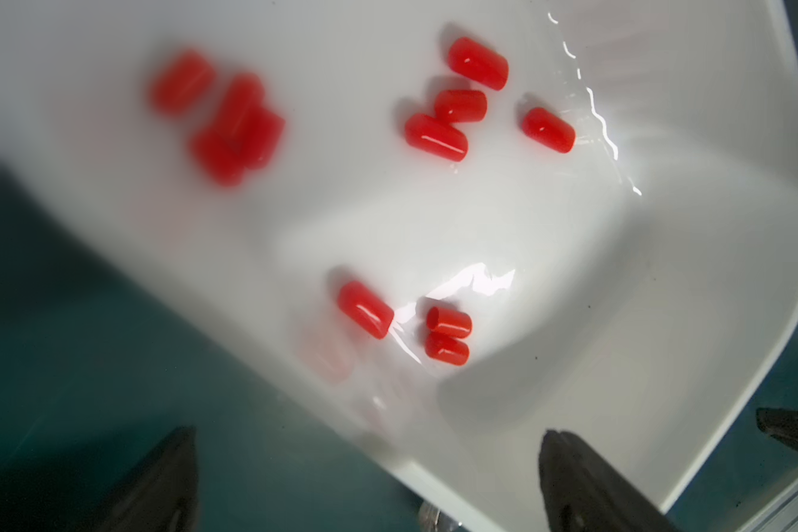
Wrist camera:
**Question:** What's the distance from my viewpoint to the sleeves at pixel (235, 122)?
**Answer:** Maybe 12.4 cm.

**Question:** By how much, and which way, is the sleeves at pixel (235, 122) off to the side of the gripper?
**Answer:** 4.3 cm left or so.

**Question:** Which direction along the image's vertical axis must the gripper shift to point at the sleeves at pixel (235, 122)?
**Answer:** Go up to aim at the sleeves at pixel (235, 122).

